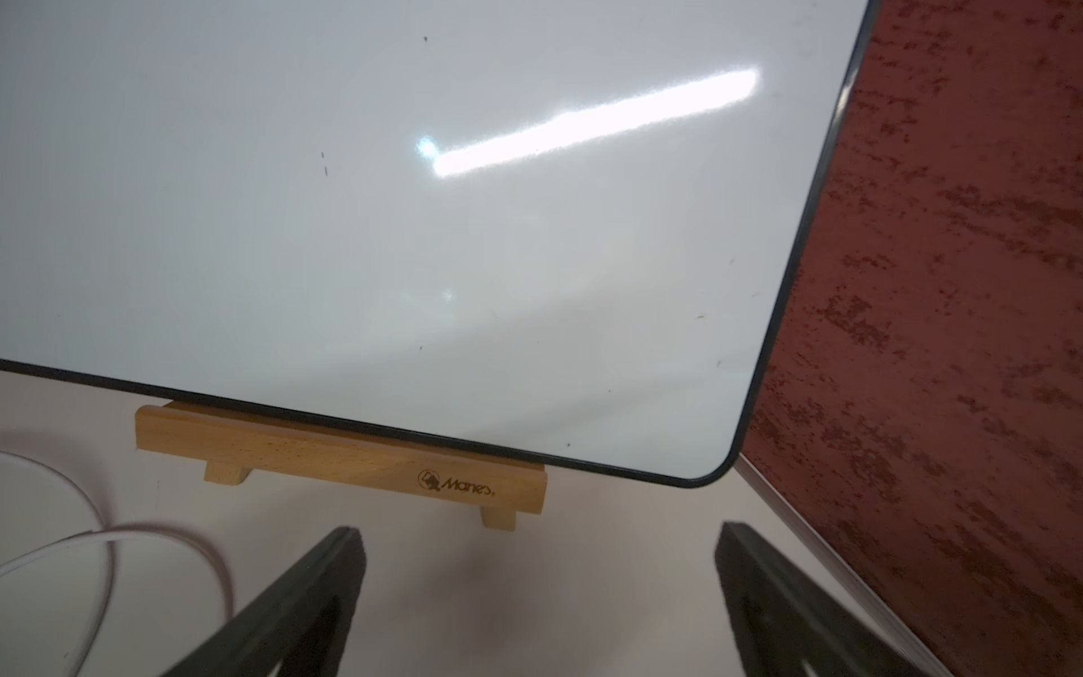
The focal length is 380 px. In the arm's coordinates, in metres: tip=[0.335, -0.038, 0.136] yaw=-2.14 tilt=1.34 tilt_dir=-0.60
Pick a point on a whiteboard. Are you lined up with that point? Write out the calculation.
Whiteboard: at (409, 205)
Going straight down, the gripper lands at: (496, 676)
Error right in the image ≈ -0.062 m
Error up in the image ≈ 0.123 m
Image right, in the arm's axes = (cos(yaw), sin(yaw)) = (cos(-2.14), sin(-2.14)) = (-0.539, -0.842)
Image up, in the arm's axes = (-sin(yaw), cos(yaw)) = (0.842, -0.539)
Move = error right * image right + error up * image up = -0.062 * (-0.539, -0.842) + 0.123 * (0.842, -0.539) = (0.137, -0.014) m
Goal = tip + move = (0.335, -0.038) + (0.137, -0.014) = (0.472, -0.052) m
Length of the move = sqrt(0.137^2 + (-0.014)^2) = 0.138 m
Lined up (within 0.02 m)? 0.138 >= 0.02, so no
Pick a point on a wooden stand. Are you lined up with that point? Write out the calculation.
Wooden stand: at (328, 451)
Going straight down, the gripper lands at: (496, 676)
Error right in the image ≈ -0.089 m
Error up in the image ≈ 0.061 m
Image right, in the arm's axes = (cos(yaw), sin(yaw)) = (cos(-2.14), sin(-2.14)) = (-0.539, -0.842)
Image up, in the arm's axes = (-sin(yaw), cos(yaw)) = (0.842, -0.539)
Move = error right * image right + error up * image up = -0.089 * (-0.539, -0.842) + 0.061 * (0.842, -0.539) = (0.099, 0.042) m
Goal = tip + move = (0.335, -0.038) + (0.099, 0.042) = (0.434, 0.004) m
Length of the move = sqrt(0.099^2 + 0.042^2) = 0.108 m
Lined up (within 0.02 m)? 0.108 >= 0.02, so no
